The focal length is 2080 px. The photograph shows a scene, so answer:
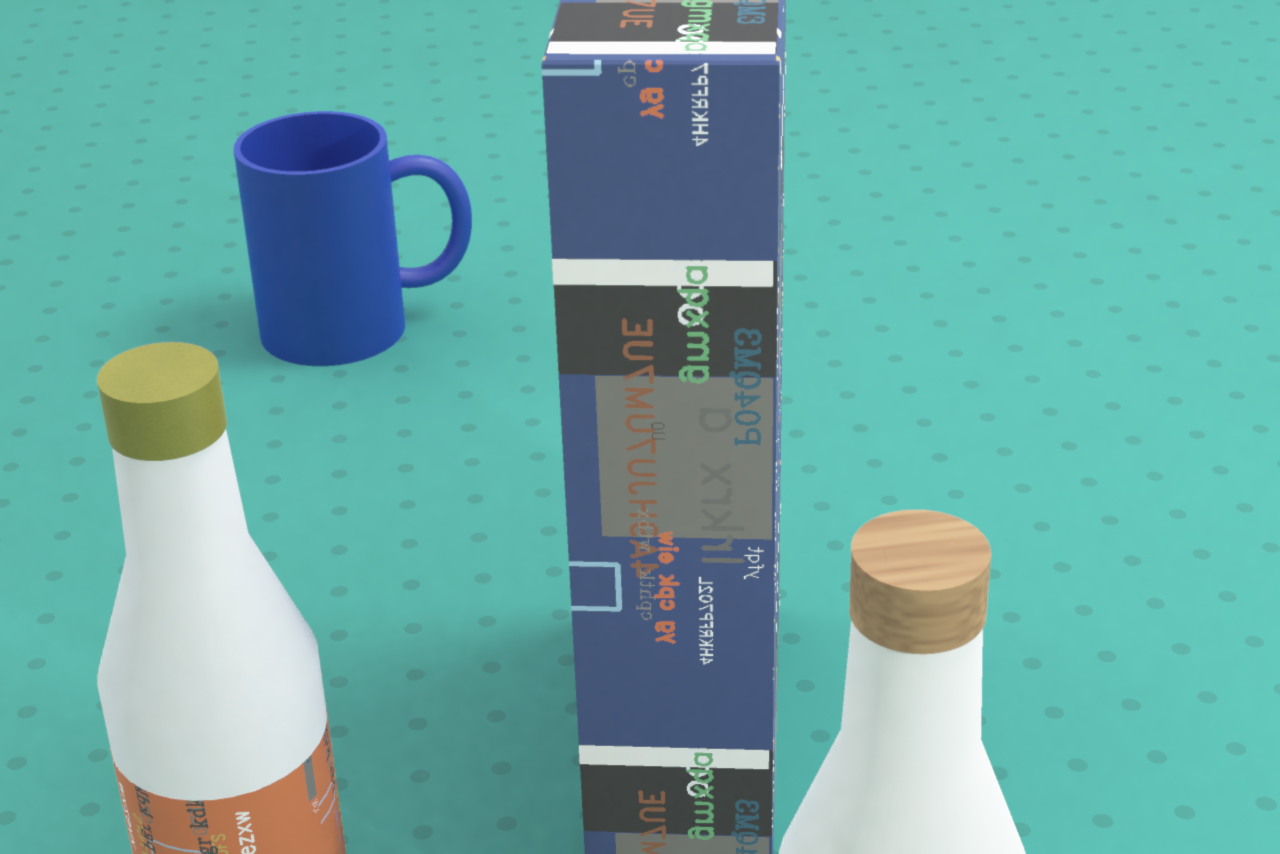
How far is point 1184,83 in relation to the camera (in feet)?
4.066

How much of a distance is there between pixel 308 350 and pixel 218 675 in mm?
447

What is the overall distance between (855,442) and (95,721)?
1.132 feet

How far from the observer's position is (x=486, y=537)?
0.860 meters

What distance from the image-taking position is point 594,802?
630 millimetres

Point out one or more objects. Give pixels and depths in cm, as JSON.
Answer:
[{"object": "mug", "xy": [333, 235], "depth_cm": 94.8}]

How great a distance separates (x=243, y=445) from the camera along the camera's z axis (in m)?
0.925

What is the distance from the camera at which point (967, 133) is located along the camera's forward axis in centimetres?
118.7

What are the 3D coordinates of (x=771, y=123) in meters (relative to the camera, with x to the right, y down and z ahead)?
(0.032, -0.074, 0.508)

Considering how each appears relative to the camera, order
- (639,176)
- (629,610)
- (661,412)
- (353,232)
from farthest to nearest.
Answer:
(353,232) > (629,610) > (661,412) > (639,176)

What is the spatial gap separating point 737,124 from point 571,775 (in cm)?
30.4

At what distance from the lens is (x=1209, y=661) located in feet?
2.557

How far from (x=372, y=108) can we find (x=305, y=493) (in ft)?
1.349

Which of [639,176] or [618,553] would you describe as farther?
[618,553]

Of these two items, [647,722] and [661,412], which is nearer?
[661,412]

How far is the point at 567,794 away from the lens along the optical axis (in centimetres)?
72.7

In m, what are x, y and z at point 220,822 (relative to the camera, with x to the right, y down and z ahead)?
(-0.114, 0.107, 0.564)

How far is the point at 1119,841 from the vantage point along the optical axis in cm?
70.0
